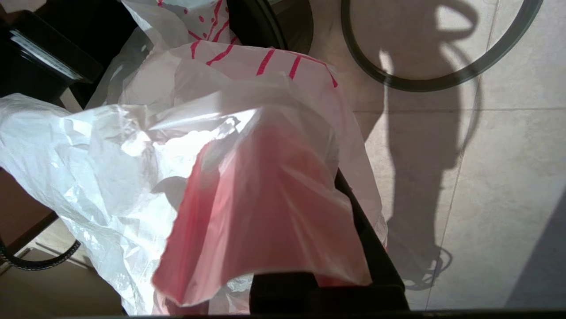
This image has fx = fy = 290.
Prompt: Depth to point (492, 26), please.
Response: 405 mm

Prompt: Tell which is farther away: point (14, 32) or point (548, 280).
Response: point (548, 280)

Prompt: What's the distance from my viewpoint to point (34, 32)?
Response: 207 mm

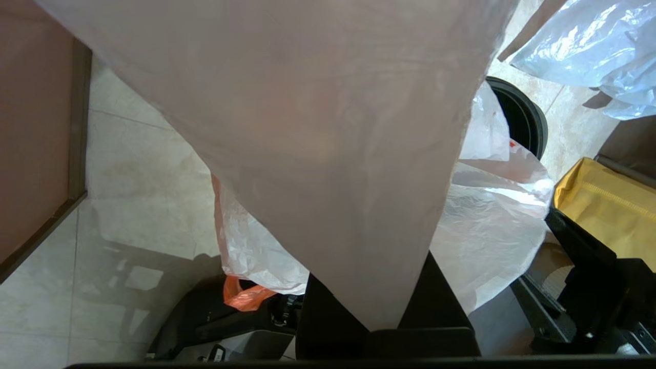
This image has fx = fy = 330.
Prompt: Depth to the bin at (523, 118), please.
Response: 460 mm

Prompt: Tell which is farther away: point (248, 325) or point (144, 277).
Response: point (144, 277)

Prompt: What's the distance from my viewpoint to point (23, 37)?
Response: 408 mm

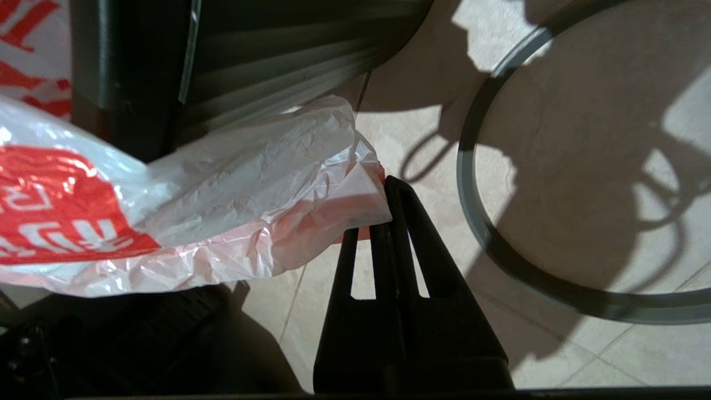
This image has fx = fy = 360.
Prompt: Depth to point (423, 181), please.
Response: 345 mm

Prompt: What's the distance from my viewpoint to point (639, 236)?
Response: 280 mm

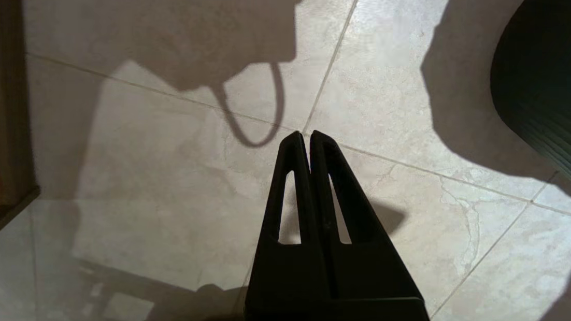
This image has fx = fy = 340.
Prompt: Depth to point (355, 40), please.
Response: 329 mm

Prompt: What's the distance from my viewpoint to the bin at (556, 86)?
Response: 263 mm

